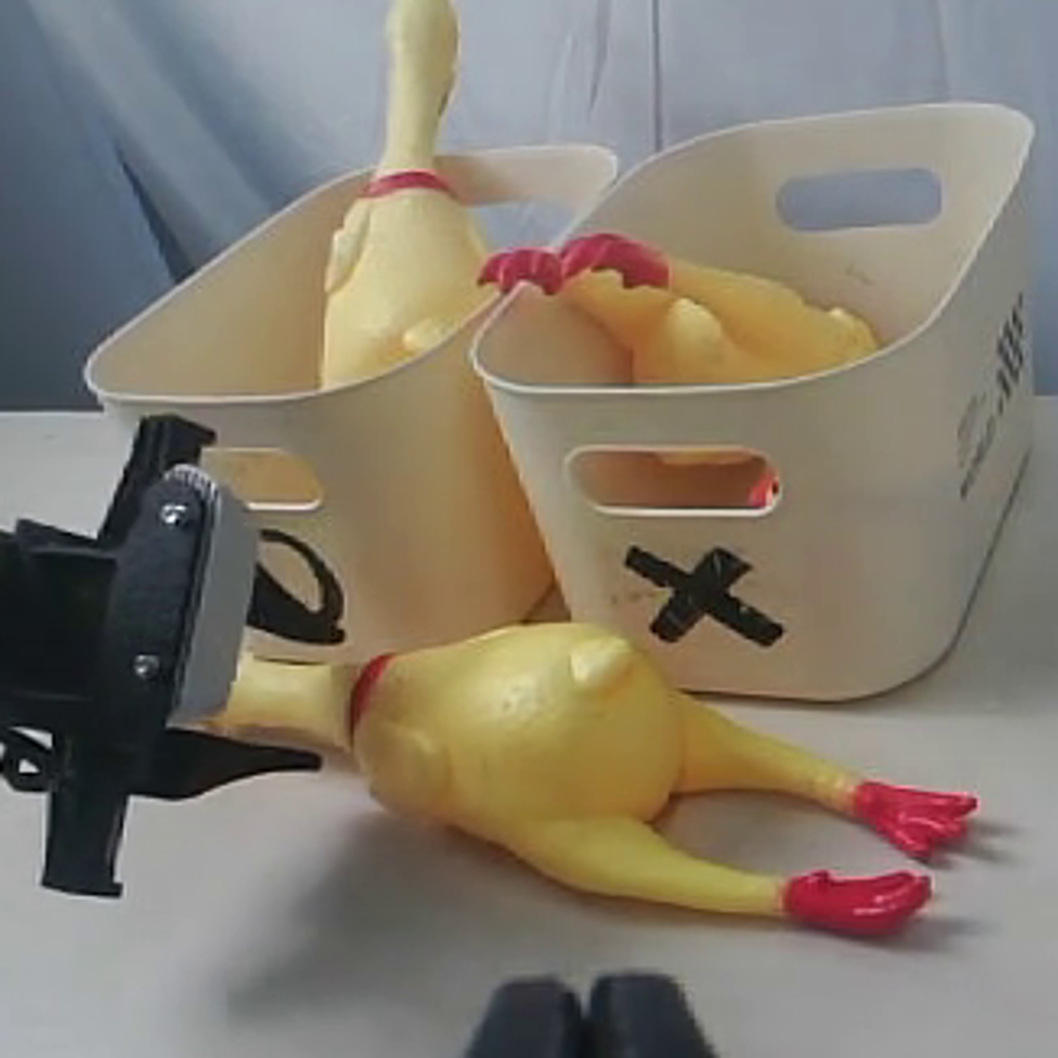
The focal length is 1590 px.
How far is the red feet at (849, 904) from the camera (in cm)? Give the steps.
Physical size ≈ 4.4 cm
Edges: (787, 907), (926, 902)
Apparent size = √((926 - 787)² + (907 - 902)²) = 139 px
Distance = focal length · physical size / apparent size = 1590 · 4.4 / 139 = 50.3 cm
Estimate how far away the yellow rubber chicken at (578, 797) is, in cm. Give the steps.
Physical size ≈ 8.3 cm
Edges: (545, 876), (640, 655)
Apparent size = √((640 - 545)² + (876 - 655)²) = 241 px
Distance = focal length · physical size / apparent size = 1590 · 8.3 / 241 = 54.8 cm
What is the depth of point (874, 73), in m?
0.838
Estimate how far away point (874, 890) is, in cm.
50.0
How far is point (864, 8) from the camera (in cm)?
81.8
